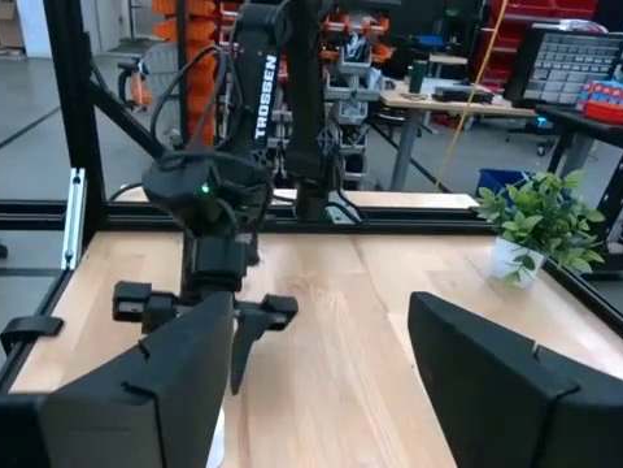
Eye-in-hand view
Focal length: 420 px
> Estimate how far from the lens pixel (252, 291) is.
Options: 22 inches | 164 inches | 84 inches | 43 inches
22 inches
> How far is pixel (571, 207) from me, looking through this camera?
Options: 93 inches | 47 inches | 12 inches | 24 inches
24 inches
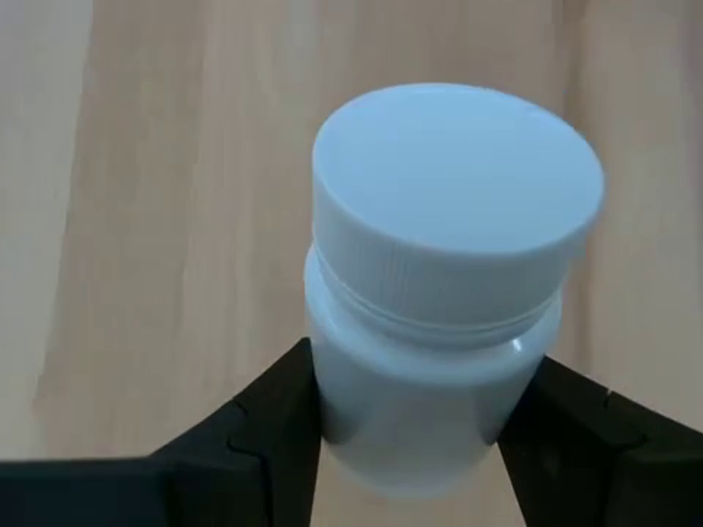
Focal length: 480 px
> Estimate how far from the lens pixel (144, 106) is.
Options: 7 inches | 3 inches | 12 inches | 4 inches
7 inches
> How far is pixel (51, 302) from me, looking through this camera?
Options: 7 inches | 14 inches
7 inches
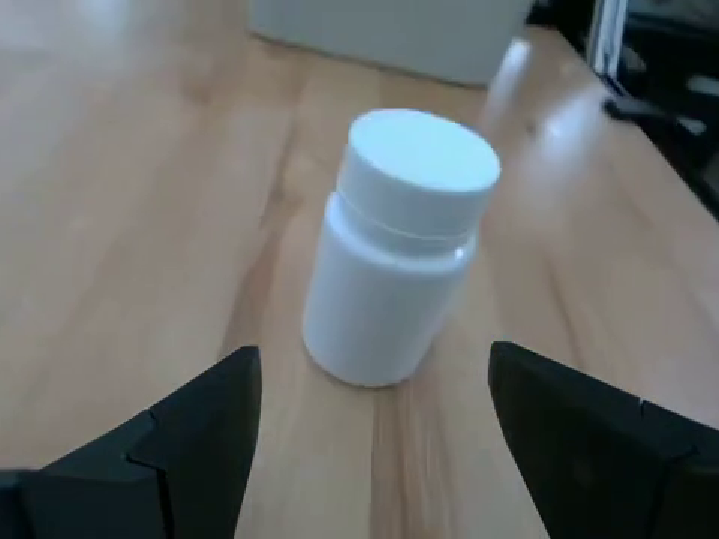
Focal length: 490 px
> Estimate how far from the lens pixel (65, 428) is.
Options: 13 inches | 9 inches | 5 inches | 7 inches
5 inches
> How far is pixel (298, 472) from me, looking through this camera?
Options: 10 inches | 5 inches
5 inches
